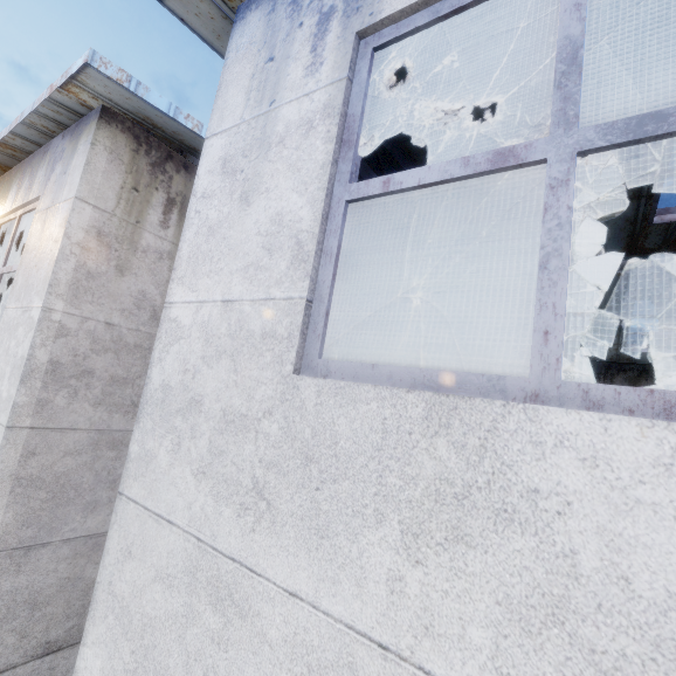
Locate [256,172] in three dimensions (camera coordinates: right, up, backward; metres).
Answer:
(-0.54, 1.11, -2.54)

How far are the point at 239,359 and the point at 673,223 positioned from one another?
25.4 ft

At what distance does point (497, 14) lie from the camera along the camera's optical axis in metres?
3.07

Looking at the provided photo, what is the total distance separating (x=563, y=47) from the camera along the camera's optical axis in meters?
1.58

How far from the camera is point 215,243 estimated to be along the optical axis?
2627 millimetres

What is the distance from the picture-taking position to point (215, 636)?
184cm

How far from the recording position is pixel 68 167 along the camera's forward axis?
501 centimetres

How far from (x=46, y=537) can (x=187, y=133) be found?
5423 millimetres

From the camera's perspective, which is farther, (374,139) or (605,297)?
(605,297)

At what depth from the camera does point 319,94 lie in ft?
7.71

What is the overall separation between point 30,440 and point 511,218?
25.6 ft

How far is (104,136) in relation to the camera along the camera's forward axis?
4.84 meters

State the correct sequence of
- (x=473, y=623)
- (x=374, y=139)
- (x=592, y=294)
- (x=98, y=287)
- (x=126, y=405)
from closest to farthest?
1. (x=473, y=623)
2. (x=374, y=139)
3. (x=98, y=287)
4. (x=126, y=405)
5. (x=592, y=294)

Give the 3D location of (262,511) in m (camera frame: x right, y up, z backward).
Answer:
(-0.37, -0.86, -1.85)

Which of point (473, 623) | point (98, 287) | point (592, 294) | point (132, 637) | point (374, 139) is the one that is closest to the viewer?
point (473, 623)

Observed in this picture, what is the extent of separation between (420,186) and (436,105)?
3.04 m

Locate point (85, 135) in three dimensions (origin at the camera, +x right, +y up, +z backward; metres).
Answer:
(-3.23, 2.60, -4.90)

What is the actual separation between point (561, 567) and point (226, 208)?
2663mm

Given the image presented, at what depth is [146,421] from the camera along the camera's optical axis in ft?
8.57

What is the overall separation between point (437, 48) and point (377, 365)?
11.0ft

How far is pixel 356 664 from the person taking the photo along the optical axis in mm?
1421

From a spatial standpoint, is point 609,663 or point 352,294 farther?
point 352,294

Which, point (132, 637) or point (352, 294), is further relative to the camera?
point (352, 294)
